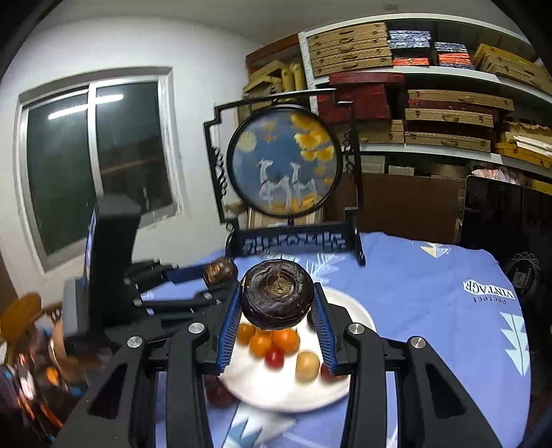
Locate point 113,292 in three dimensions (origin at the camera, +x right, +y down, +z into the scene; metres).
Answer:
(-0.103, 0.036, 0.100)

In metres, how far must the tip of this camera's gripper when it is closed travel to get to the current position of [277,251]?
0.499

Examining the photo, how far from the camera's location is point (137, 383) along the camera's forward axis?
4.4cm

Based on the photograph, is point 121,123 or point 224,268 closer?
point 224,268

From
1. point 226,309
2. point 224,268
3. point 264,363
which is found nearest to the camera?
point 226,309

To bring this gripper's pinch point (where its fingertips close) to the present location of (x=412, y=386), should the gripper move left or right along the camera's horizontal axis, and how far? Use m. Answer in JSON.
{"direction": "right", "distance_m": 0.043}

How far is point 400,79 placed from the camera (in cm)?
72.7

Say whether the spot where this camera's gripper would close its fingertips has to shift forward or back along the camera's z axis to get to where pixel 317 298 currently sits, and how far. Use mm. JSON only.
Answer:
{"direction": "back", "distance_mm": 26}

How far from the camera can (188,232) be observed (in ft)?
4.652

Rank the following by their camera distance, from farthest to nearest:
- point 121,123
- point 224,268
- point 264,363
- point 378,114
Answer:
point 121,123, point 378,114, point 264,363, point 224,268

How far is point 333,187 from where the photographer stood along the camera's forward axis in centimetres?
53.0

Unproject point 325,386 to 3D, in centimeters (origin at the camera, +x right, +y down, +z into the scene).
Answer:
(6.4, 20.5, 22.7)

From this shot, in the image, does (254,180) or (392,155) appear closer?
(254,180)

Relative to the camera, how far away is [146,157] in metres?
1.188

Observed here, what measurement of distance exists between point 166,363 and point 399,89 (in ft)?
4.476

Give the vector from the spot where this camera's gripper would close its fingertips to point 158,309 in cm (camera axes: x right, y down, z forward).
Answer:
(-9.5, 2.2, 1.1)

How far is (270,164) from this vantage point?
1.757 feet

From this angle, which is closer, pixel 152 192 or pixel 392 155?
pixel 392 155

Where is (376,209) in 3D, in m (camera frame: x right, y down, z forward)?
(0.580, -0.146, 1.147)

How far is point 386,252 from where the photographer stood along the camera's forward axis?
55.6 cm

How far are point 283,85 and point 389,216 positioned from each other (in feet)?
3.962

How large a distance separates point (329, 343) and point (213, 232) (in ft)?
5.208

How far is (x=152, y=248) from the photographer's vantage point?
122.7 centimetres

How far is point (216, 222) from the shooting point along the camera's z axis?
158.5cm

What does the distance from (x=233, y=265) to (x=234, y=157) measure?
40.6 centimetres

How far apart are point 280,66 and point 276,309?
1.735 m

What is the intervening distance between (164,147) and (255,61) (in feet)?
3.589
